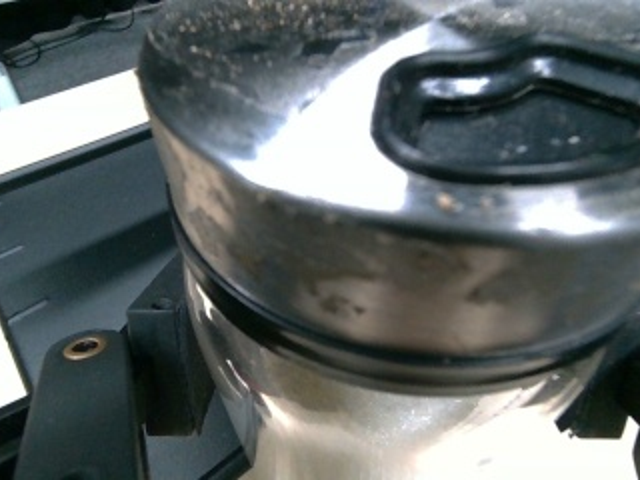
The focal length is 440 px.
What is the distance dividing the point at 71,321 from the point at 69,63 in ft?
5.862

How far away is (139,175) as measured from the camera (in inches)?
9.65

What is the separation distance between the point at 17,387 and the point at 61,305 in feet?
0.117

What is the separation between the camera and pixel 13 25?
155.0 centimetres

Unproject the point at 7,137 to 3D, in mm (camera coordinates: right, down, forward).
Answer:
(-210, -69, 293)

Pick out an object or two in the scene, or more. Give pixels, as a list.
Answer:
- steel-lidded glass jar (425, 201)

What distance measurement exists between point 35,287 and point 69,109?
0.174 m

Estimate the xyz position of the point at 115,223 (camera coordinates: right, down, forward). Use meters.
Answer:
(-0.104, -0.009, 0.222)

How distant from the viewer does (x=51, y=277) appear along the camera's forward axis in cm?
20.1

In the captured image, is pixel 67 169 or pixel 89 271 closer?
pixel 89 271

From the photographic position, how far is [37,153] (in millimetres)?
280

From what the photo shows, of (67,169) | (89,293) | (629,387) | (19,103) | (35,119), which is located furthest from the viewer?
(19,103)

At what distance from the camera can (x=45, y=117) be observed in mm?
309

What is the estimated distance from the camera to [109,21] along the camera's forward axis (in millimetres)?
1866

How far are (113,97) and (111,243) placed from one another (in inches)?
6.47

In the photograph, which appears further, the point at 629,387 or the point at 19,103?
the point at 19,103

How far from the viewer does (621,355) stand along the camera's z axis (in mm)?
72

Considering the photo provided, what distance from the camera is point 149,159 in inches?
9.98
